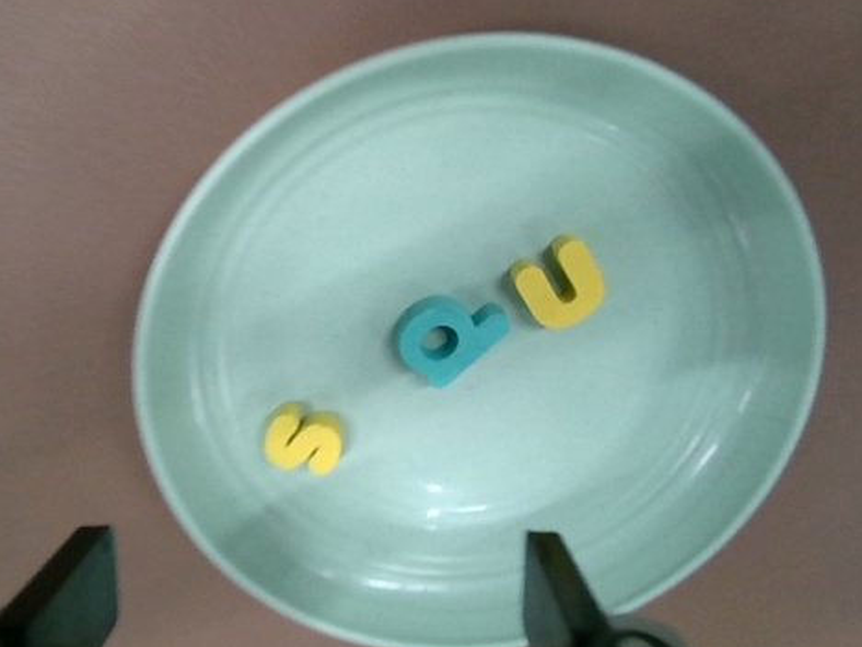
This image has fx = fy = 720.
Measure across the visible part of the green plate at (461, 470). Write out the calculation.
True size ≈ 19.5 cm
Edge pixels: (146, 449), (811, 231)
Apparent size = √((811 − 146)² + (449 − 231)²) = 700 px
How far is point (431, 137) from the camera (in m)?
0.200
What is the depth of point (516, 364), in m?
0.227
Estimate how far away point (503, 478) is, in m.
0.242
